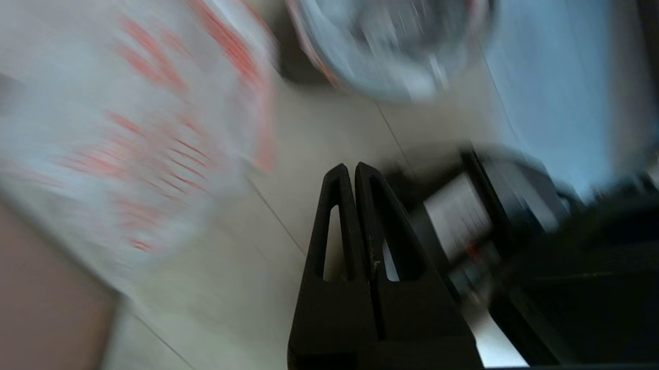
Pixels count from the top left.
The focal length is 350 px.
What's the difference between how far pixel (156,314) is and how far pixel (384,49) is from the camera? I need it in cm. Round it.
12 cm.

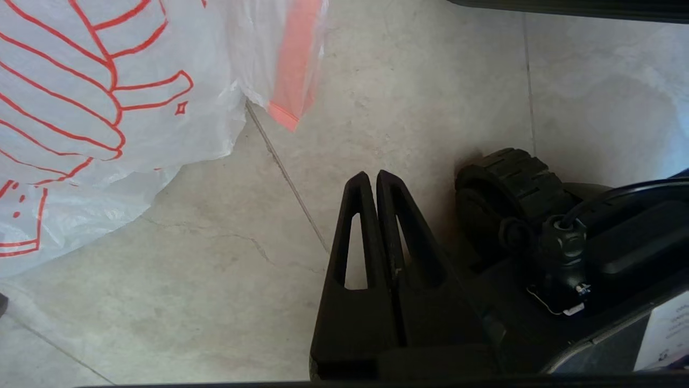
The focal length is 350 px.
What's the difference between how far pixel (135,315) is and how far pixel (219,29) is from the camera? I need it in cm. Round it.
20 cm.

